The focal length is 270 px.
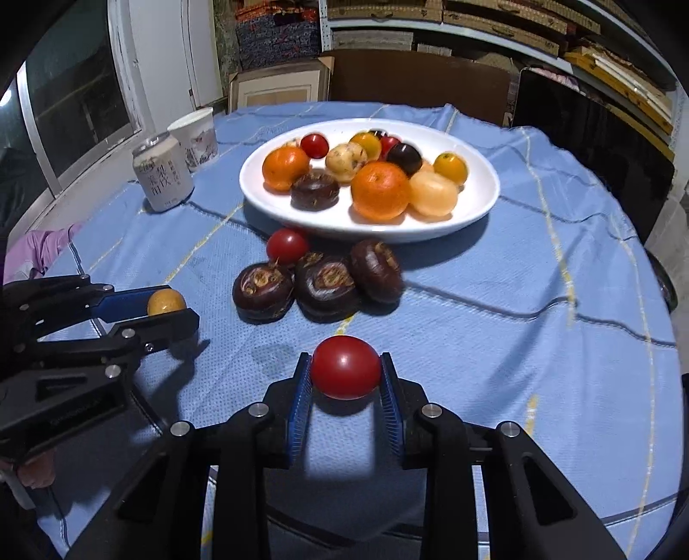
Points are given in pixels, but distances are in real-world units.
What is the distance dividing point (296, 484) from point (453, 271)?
0.174 m

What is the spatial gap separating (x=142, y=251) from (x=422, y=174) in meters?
0.286

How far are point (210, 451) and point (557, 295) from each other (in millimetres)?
217

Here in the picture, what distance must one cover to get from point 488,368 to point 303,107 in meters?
0.615

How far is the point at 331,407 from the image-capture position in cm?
13.3

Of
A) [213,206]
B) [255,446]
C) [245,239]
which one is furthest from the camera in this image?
[213,206]

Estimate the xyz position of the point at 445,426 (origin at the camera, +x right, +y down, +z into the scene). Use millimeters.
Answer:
(30, 40, 69)

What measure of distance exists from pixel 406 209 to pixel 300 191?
0.295 feet

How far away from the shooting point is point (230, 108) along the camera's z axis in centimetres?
117.8

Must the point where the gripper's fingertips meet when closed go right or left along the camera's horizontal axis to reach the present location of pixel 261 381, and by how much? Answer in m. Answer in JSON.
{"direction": "left", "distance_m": 0.050}

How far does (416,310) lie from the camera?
167mm

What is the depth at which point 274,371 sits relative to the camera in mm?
146

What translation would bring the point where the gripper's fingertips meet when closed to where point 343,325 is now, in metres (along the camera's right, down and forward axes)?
(-0.003, -0.017, 0.034)

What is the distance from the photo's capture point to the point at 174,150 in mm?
224

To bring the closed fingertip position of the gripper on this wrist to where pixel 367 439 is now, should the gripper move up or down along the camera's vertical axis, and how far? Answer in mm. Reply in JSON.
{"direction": "down", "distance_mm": 38}

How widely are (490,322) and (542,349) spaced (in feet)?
0.138

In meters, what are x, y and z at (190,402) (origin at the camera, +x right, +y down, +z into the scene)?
(-0.096, 0.067, 0.132)

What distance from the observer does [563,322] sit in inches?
5.19

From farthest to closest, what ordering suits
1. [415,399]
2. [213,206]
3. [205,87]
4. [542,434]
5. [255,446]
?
[205,87]
[213,206]
[542,434]
[415,399]
[255,446]

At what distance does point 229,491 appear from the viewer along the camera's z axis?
45 mm

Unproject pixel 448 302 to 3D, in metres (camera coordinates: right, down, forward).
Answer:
(0.069, 0.006, 0.170)

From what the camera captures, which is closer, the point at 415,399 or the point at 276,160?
the point at 415,399

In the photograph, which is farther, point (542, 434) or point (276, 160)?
point (276, 160)

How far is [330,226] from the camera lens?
6.37 inches

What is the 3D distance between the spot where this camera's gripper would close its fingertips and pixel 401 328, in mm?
48

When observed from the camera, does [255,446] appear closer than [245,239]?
Yes

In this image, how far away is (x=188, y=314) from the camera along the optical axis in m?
0.128
